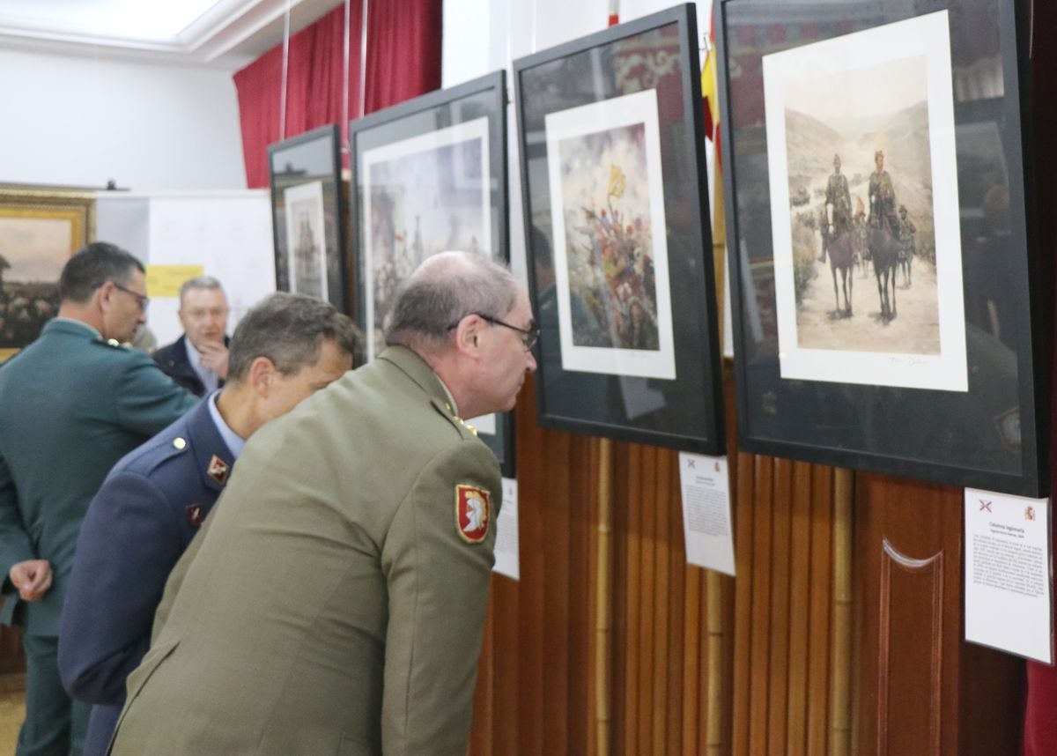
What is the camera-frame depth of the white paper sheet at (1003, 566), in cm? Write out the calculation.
Edges: (1009, 494), (1009, 654)
Actual span parallel to the image plane ≈ 25.0 cm
Apparent span = 654 - 494 = 160 px
Focal length ≈ 1130 px
Distance = focal length · actual span / apparent span = 1130 · 25.0 / 160 = 176.6 cm
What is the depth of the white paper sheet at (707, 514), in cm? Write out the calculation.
Edges: (702, 455), (711, 570)
Actual span parallel to the image plane ≈ 24.8 cm
Apparent span = √((711 - 702)² + (570 - 455)²) = 115 px
Distance = focal length · actual span / apparent span = 1130 · 24.8 / 115 = 243.7 cm
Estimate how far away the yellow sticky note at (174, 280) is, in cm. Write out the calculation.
Edges: (146, 272), (204, 272)
Actual span parallel to the image plane ≈ 29.4 cm
Apparent span = 204 - 146 = 58 px
Distance = focal length · actual span / apparent span = 1130 · 29.4 / 58 = 572.8 cm
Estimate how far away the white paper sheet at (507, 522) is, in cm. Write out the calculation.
Edges: (506, 478), (505, 577)
Actual span parallel to the image plane ≈ 27.9 cm
Apparent span = √((506 - 505)² + (577 - 478)²) = 99 px
Distance = focal length · actual span / apparent span = 1130 · 27.9 / 99 = 318.5 cm
